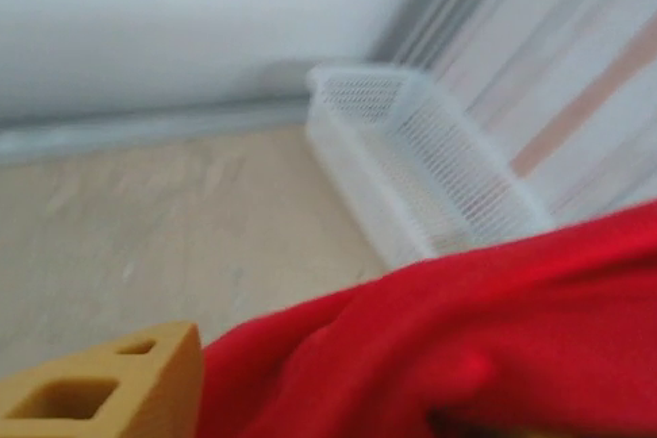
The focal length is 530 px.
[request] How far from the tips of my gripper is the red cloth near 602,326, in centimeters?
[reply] 4.7
